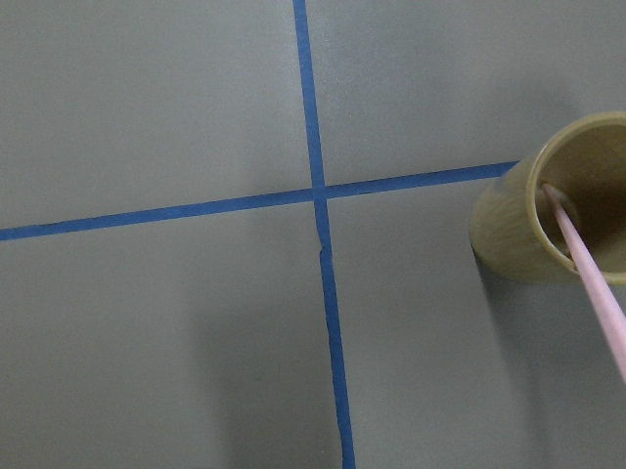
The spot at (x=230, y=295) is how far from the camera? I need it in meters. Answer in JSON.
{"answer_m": 0.357}
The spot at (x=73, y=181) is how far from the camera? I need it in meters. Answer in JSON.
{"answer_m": 0.381}
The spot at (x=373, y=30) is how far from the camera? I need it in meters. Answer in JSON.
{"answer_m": 0.360}
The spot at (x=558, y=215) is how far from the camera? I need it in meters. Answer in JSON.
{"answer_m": 0.260}
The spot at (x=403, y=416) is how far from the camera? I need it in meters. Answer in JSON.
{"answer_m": 0.334}
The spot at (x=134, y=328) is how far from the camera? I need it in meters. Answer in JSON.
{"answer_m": 0.364}
